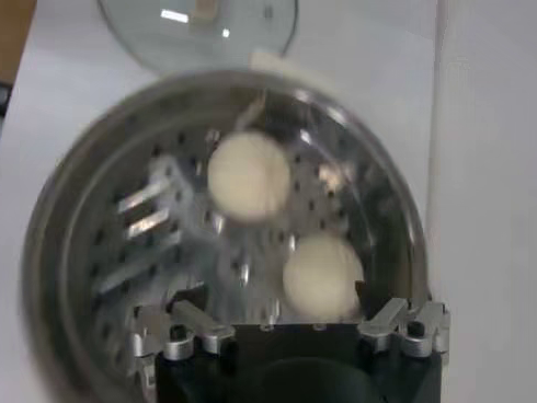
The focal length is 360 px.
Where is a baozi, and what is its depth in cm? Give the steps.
Location: (321, 274)
Edge pixels: (283, 276), (363, 276)
Size in pixels = 363 - 283 = 80 px
Physical size: about 7.0 cm
Distance from the camera = focal length * physical size / size in pixels = 360 * 7.0 / 80 = 31.5 cm
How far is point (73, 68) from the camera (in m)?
0.459
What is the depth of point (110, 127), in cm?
25.2
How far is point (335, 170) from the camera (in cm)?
35.2
